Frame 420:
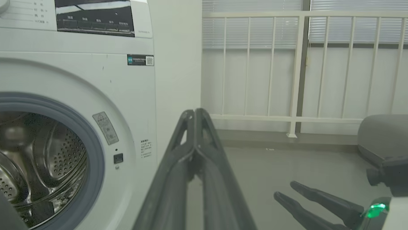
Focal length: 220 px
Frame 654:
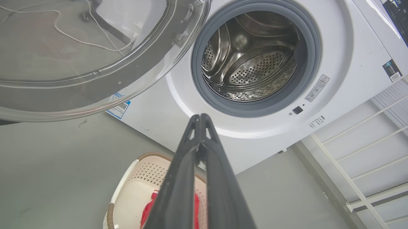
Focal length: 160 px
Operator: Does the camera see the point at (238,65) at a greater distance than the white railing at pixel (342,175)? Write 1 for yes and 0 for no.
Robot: 0
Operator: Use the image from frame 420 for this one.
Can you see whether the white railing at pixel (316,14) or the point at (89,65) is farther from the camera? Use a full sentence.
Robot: Of the white railing at pixel (316,14) and the point at (89,65), the more remote from the camera is the white railing at pixel (316,14).
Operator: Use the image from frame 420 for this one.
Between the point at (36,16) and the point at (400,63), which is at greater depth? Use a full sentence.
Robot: Between the point at (400,63) and the point at (36,16), the one that lies farther from the camera is the point at (400,63).
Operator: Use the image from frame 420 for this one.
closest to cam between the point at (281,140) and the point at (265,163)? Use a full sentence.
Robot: Looking at the point at (281,140) and the point at (265,163), what sits nearer the lens is the point at (265,163).
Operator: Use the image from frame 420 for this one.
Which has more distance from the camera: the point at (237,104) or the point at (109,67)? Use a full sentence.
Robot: Of the point at (109,67) and the point at (237,104), the one sitting further away is the point at (237,104).
